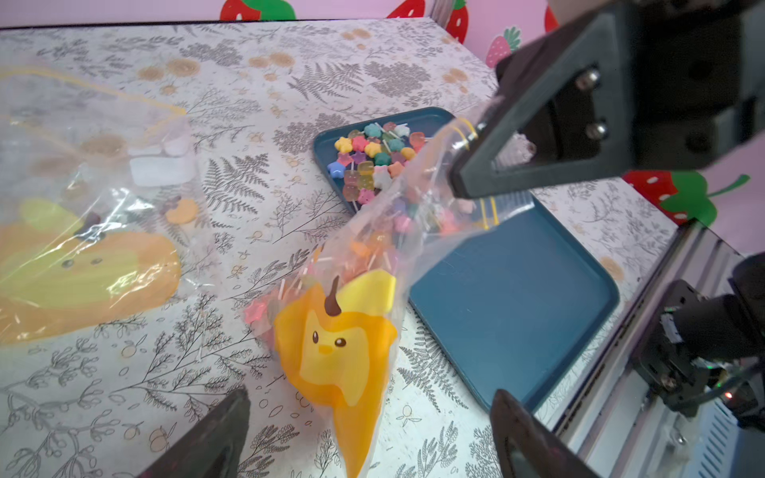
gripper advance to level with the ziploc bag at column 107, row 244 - 0.150 m.
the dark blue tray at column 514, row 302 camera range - 0.302 m.
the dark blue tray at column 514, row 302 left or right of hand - Right.
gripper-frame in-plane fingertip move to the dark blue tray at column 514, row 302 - 0.160 m right, 0.101 m down.
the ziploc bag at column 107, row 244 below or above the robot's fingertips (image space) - Above.
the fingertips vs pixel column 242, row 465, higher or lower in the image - Higher.
